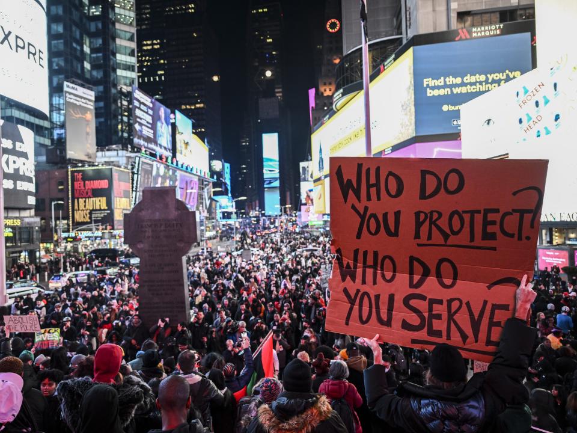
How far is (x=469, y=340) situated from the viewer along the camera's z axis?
9.97 feet

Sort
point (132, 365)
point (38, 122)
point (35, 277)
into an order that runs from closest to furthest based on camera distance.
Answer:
point (132, 365)
point (35, 277)
point (38, 122)

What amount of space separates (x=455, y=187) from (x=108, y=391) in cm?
294

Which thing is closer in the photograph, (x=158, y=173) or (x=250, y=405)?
(x=250, y=405)

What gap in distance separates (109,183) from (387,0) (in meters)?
44.5

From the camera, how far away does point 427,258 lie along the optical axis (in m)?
3.37

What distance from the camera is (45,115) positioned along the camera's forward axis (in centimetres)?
1494

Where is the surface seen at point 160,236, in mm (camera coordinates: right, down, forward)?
(-3515, 554, 11555)

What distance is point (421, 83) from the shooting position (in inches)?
1190

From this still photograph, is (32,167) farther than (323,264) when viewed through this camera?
Yes

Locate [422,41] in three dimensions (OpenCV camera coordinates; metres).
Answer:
(9.57, -12.49, 30.03)

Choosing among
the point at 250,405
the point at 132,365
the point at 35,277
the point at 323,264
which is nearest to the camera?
the point at 250,405

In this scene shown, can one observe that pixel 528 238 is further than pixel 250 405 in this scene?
No

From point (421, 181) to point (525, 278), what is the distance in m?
1.03

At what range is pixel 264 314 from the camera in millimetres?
12453

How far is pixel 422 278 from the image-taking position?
3324mm

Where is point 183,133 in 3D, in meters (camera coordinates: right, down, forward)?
(-19.33, -15.15, 76.94)

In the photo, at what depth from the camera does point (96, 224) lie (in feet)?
176

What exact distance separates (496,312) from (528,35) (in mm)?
34846

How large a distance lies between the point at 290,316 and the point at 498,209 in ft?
26.4

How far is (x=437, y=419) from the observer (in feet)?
8.18

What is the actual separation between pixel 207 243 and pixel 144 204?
1666 inches

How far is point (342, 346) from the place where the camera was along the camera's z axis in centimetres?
830
